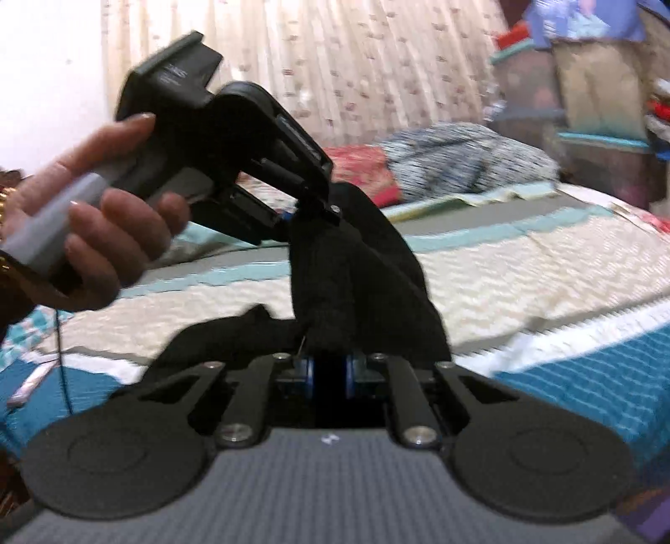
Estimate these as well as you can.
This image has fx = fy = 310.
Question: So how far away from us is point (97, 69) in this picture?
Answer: Roughly 114.6 cm.

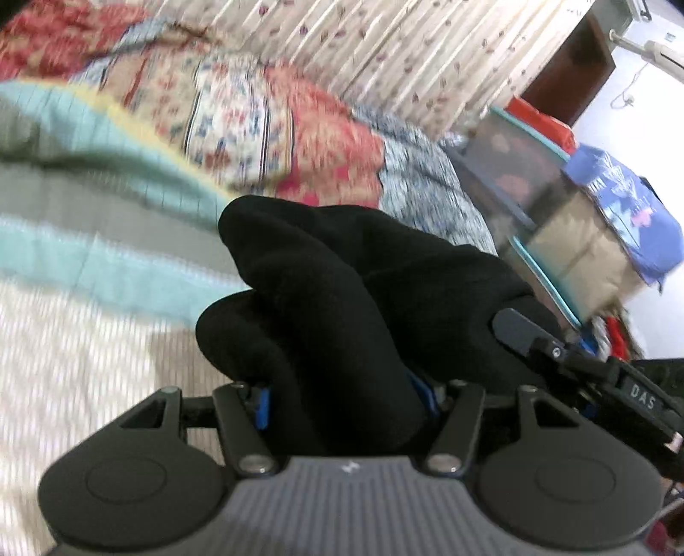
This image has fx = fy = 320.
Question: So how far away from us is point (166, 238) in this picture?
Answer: Roughly 35.2 cm.

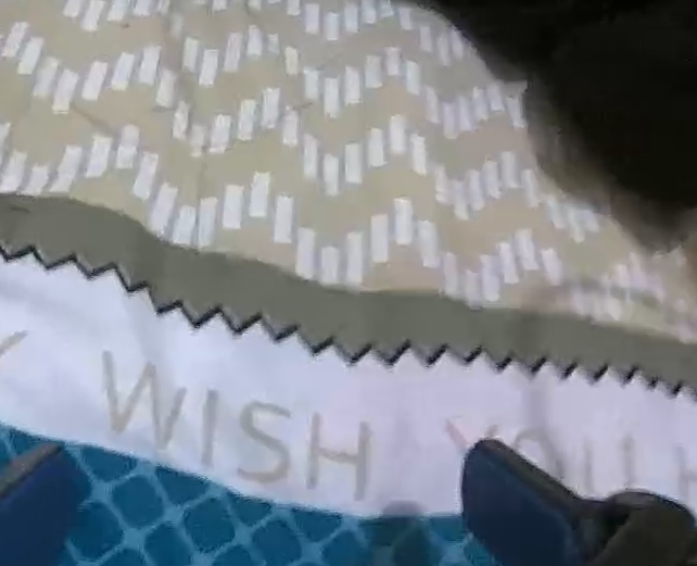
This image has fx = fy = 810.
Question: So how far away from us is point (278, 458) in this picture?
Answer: Roughly 17.4 cm.

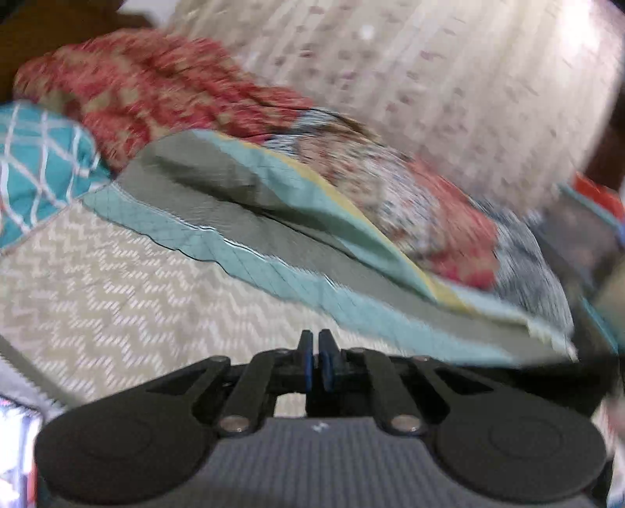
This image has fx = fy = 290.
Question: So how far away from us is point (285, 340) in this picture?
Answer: Roughly 34.5 cm.

